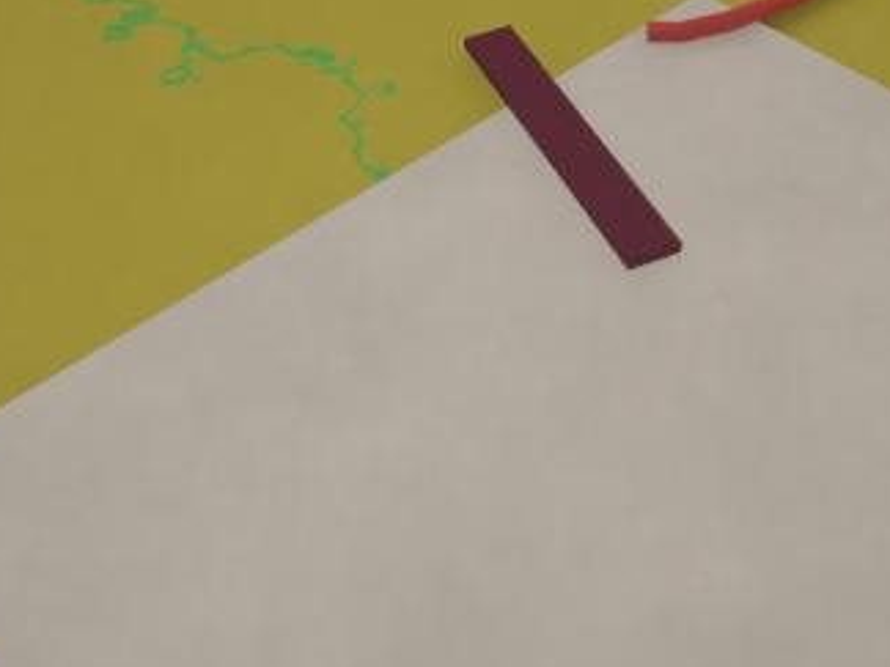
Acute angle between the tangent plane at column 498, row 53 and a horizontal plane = 1°
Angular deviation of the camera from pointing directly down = 44°
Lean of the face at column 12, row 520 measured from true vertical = 90°
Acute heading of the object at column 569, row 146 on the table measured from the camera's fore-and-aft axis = 17°
